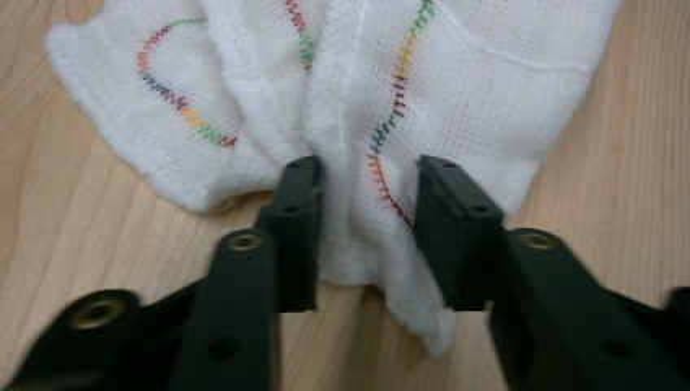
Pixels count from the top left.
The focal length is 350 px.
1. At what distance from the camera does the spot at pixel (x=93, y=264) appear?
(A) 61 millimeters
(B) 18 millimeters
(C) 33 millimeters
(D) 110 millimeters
D
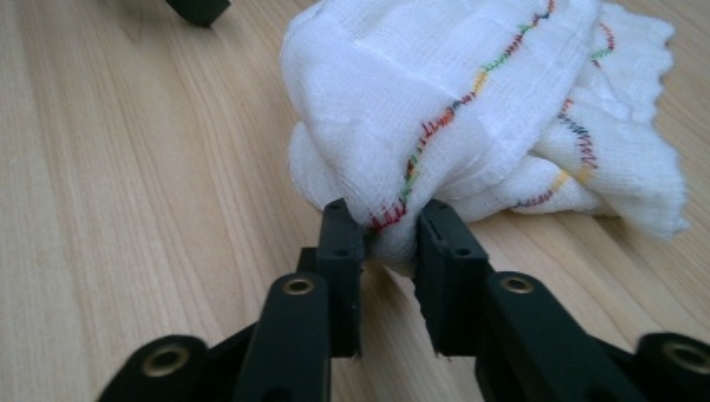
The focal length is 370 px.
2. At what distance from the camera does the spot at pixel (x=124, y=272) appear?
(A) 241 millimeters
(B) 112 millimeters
B
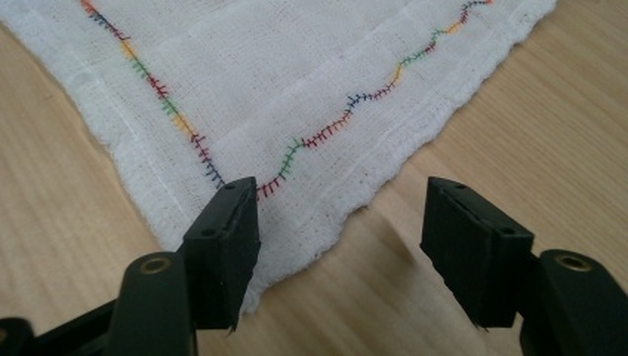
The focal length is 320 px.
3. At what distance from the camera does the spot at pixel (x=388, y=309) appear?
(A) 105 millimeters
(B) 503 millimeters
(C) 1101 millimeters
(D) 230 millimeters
A
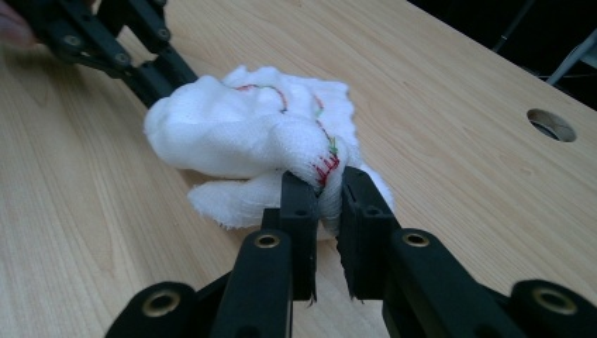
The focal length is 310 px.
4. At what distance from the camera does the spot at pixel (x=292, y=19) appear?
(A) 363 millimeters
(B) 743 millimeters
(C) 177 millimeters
A
